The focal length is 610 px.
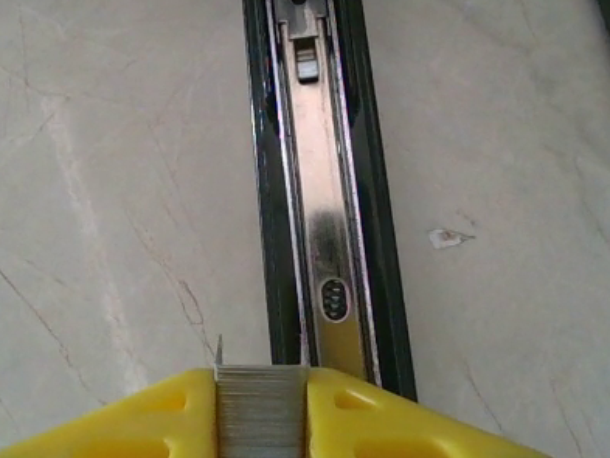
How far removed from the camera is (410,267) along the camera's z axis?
0.166m

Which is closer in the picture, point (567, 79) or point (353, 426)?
point (353, 426)

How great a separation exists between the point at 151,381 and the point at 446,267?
3.39 inches

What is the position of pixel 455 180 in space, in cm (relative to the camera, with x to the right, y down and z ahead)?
(3.9, -1.3, 16.5)

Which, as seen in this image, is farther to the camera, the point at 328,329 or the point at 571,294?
the point at 571,294

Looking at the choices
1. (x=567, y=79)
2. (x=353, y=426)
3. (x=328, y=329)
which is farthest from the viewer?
(x=567, y=79)

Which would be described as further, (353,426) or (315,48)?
(315,48)

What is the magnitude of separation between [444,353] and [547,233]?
4.1cm

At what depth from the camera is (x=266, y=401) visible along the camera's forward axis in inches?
3.53

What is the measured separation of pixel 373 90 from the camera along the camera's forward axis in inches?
6.32

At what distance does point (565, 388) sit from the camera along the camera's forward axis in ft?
0.535

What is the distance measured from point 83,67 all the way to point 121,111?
18 millimetres

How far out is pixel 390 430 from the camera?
7.4 cm

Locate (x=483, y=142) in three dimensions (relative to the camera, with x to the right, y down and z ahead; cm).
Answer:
(4.7, -2.3, 16.4)

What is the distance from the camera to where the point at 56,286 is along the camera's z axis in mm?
173

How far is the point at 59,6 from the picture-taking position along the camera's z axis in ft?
0.565

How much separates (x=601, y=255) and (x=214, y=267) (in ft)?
0.329

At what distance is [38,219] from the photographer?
173 millimetres

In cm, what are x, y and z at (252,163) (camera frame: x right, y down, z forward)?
(-1.5, -1.8, 16.8)

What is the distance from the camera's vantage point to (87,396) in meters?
0.172

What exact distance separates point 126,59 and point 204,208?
0.050 meters

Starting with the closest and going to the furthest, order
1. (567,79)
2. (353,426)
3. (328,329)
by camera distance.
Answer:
(353,426) → (328,329) → (567,79)

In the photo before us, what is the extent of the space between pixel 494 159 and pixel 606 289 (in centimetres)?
4.3
